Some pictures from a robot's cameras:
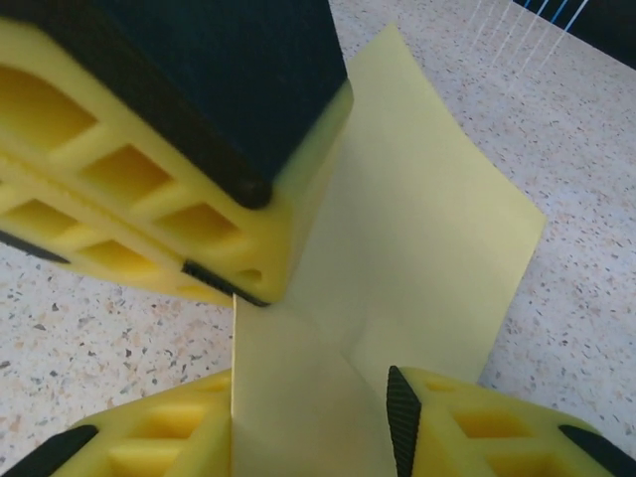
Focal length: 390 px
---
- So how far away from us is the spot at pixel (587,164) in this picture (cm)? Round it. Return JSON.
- {"value_cm": 25}
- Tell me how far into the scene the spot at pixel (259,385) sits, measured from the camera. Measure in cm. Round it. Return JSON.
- {"value_cm": 8}
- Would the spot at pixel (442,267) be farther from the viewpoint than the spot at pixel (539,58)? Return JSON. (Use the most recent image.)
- {"value": false}
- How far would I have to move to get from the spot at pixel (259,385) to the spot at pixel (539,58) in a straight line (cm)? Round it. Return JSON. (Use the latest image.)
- {"value_cm": 38}
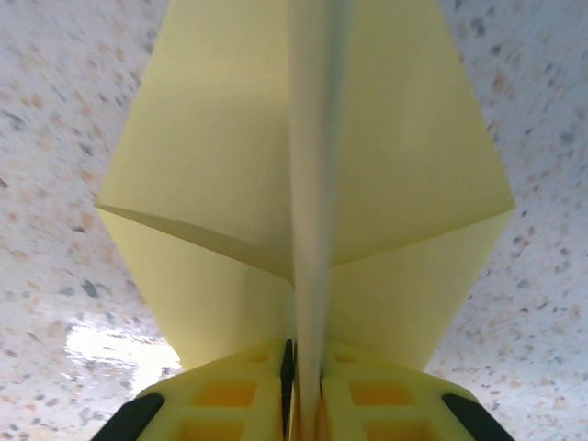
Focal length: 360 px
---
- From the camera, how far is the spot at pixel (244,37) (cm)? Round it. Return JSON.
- {"value_cm": 9}
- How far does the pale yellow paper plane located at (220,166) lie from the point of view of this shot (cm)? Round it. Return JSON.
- {"value_cm": 9}
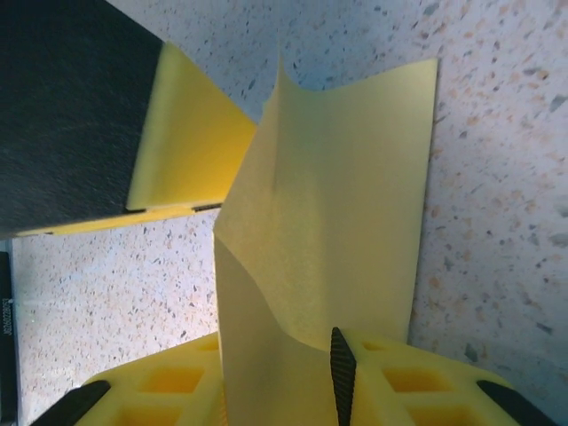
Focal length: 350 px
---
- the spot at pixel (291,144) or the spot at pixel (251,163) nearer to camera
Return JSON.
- {"value": "spot at pixel (251,163)"}
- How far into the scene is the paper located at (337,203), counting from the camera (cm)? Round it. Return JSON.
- {"value_cm": 12}
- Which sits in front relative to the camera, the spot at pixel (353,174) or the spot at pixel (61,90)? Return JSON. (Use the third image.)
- {"value": "spot at pixel (61,90)"}
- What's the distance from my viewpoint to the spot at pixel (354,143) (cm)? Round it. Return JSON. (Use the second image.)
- {"value_cm": 9}
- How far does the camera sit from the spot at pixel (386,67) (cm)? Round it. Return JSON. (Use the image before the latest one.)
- {"value_cm": 9}
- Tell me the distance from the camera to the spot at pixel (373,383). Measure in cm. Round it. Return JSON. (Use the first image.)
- {"value_cm": 13}
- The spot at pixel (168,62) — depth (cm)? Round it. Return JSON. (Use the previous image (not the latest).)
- {"value_cm": 9}
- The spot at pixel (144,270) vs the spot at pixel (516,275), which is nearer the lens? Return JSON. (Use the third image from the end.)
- {"value": "spot at pixel (144,270)"}
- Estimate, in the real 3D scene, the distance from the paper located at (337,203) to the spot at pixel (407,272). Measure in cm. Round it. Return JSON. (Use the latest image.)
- {"value_cm": 3}
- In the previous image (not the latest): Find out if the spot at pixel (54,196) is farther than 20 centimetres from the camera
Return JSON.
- {"value": false}
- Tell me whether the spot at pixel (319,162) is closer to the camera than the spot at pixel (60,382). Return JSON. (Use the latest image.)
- {"value": true}
